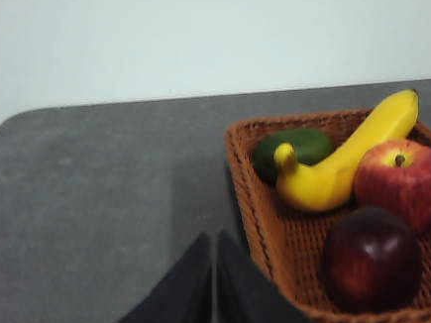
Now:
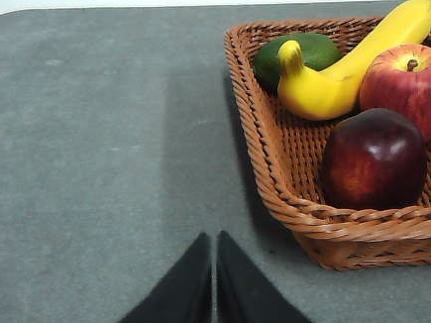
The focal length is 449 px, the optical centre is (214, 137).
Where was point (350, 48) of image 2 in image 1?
[342, 138]
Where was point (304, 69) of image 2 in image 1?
[299, 167]
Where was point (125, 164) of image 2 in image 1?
[134, 265]
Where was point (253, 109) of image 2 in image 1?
[253, 209]
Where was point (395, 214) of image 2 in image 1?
[392, 318]
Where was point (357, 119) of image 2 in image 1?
[350, 219]
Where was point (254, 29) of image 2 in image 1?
[251, 125]
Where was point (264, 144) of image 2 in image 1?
[264, 246]
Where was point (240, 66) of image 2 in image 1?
[239, 165]
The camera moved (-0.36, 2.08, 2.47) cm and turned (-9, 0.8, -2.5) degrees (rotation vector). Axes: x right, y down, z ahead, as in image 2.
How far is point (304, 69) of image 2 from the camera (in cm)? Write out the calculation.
Same point in image 1: (299, 167)
Lens distortion: small
Without the rotation = (299, 167) rotated by (9, -0.8, 2.5) degrees = (293, 100)
Parallax in y = 100 - 69 = 31 px
Pixels from centre = 100 - 137 = -37 px
Depth = (focal length × move down - pixels from centre × move ahead) / parallax = (449 × 2.08 - (-37) × 2.47) / 31 = (933.92 - (-91.39)) / 31 = 1025.31 / 31 = 33.1 cm
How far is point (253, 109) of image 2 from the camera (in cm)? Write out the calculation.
Same point in image 1: (253, 209)
Lens distortion: small
Without the rotation = (253, 209) rotated by (9, -0.8, 2.5) degrees = (245, 139)
Parallax in y = 139 - 109 = 30 px
Pixels from centre = 139 - 137 = 2 px
Depth = (focal length × move down - pixels from centre × move ahead) / parallax = (449 × 2.08 - 2 × 2.47) / 30 = (933.92 - 4.94) / 30 = 928.98 / 30 = 31.0 cm
